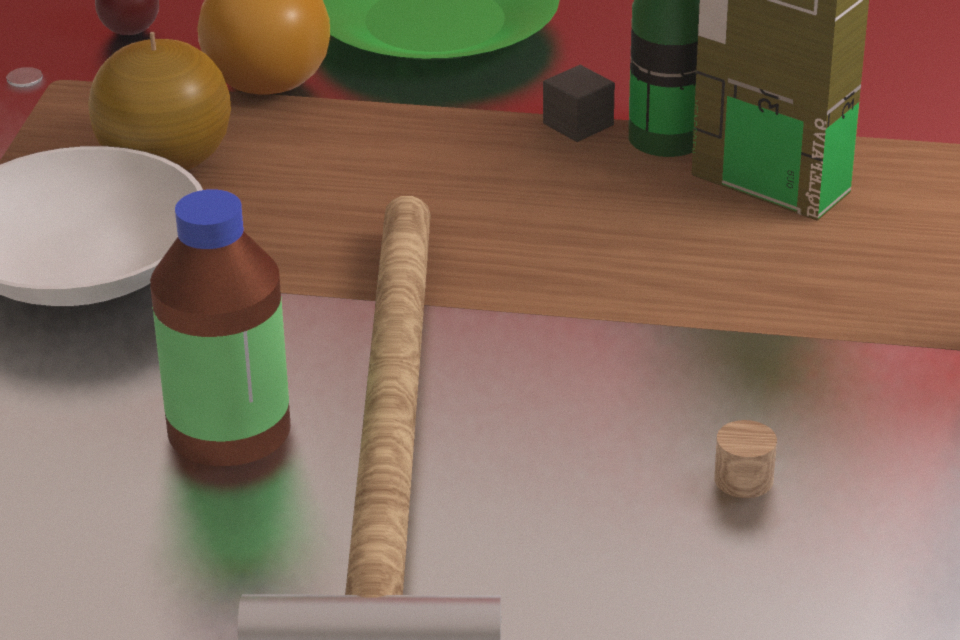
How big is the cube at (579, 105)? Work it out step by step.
Physical size ≈ 4.7 cm
Edge pixels: (579, 65), (579, 141)
Apparent size = 141 − 65 = 76 px
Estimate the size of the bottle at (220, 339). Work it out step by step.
Physical size ≈ 13.3 cm
Edge pixels: (205, 190), (234, 464)
Apparent size = √((234 − 205)² + (464 − 190)²) = 276 px
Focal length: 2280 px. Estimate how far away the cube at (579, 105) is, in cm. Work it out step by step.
Depth = focal length × physical size ÷ apparent size = 2280 × 4.7 ÷ 76 = 141.0 cm
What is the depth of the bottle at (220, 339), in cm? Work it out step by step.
Depth = focal length × physical size ÷ apparent size = 2280 × 13.3 ÷ 276 = 109.9 cm
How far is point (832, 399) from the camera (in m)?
1.115
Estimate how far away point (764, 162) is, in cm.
124.9
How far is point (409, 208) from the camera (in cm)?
121.4
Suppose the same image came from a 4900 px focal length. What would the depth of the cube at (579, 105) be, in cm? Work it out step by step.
Depth = focal length × physical size ÷ apparent size = 4900 × 4.7 ÷ 76 = 303.0 cm
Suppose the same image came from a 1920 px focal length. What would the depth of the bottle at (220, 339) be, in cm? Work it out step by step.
Depth = focal length × physical size ÷ apparent size = 1920 × 13.3 ÷ 276 = 92.5 cm
